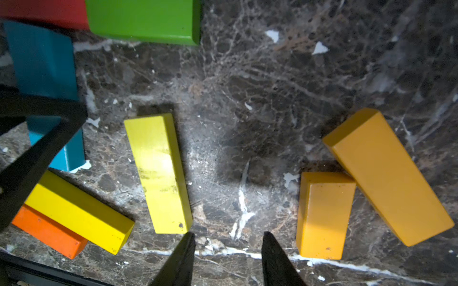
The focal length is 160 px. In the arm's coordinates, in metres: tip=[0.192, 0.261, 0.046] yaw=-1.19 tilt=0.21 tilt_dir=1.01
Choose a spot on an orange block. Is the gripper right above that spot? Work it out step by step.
Orange block: at (326, 194)
Where the gripper would land: (233, 198)
Gap right in the image ≈ 0.062 m
Gap up in the image ≈ 0.017 m
Image right, in the arm's axes = (cos(yaw), sin(yaw)) = (cos(-1.19), sin(-1.19)) = (0.372, -0.928)
Image up, in the arm's axes = (-sin(yaw), cos(yaw)) = (0.928, 0.372)
Move = gap right × image right + gap up × image up = 0.062 × (0.372, -0.928) + 0.017 × (0.928, 0.372) = (0.039, -0.051) m
New position = tip + move = (0.192, 0.261) + (0.039, -0.051) = (0.231, 0.210) m
Distance to move = √(0.039² + (-0.051)²) = 0.064 m
Lined up (within 0.02 m)? 0.064 ≥ 0.02, so no
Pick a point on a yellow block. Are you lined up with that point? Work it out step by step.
Yellow block: at (151, 134)
Where the gripper would land: (233, 198)
Gap right in the image ≈ -0.054 m
Gap up in the image ≈ 0.052 m
Image right, in the arm's axes = (cos(yaw), sin(yaw)) = (cos(-1.19), sin(-1.19)) = (0.372, -0.928)
Image up, in the arm's axes = (-sin(yaw), cos(yaw)) = (0.928, 0.372)
Move = gap right × image right + gap up × image up = -0.054 × (0.372, -0.928) + 0.052 × (0.928, 0.372) = (0.028, 0.069) m
New position = tip + move = (0.192, 0.261) + (0.028, 0.069) = (0.220, 0.330) m
Distance to move = √(0.028² + 0.069²) = 0.074 m
Lined up (within 0.02 m)? 0.074 ≥ 0.02, so no
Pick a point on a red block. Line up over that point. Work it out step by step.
Red block: at (62, 13)
Where the gripper would land: (233, 198)
Gap right in the image ≈ -0.096 m
Gap up in the image ≈ 0.115 m
Image right, in the arm's axes = (cos(yaw), sin(yaw)) = (cos(-1.19), sin(-1.19)) = (0.372, -0.928)
Image up, in the arm's axes = (-sin(yaw), cos(yaw)) = (0.928, 0.372)
Move = gap right × image right + gap up × image up = -0.096 × (0.372, -0.928) + 0.115 × (0.928, 0.372) = (0.071, 0.132) m
New position = tip + move = (0.192, 0.261) + (0.071, 0.132) = (0.263, 0.393) m
Distance to move = √(0.071² + 0.132²) = 0.150 m
Lined up already (within 0.02 m)? 0.150 ≥ 0.02, so no
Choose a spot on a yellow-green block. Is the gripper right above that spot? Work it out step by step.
Yellow-green block: at (56, 199)
Where the gripper would land: (233, 198)
Gap right in the image ≈ -0.147 m
Gap up in the image ≈ -0.004 m
Image right, in the arm's axes = (cos(yaw), sin(yaw)) = (cos(-1.19), sin(-1.19)) = (0.372, -0.928)
Image up, in the arm's axes = (-sin(yaw), cos(yaw)) = (0.928, 0.372)
Move = gap right × image right + gap up × image up = -0.147 × (0.372, -0.928) + (-0.004) × (0.928, 0.372) = (-0.058, 0.135) m
New position = tip + move = (0.192, 0.261) + (-0.058, 0.135) = (0.134, 0.396) m
Distance to move = √((-0.058)² + 0.135²) = 0.147 m
Lined up (within 0.02 m)? 0.147 ≥ 0.02, so no
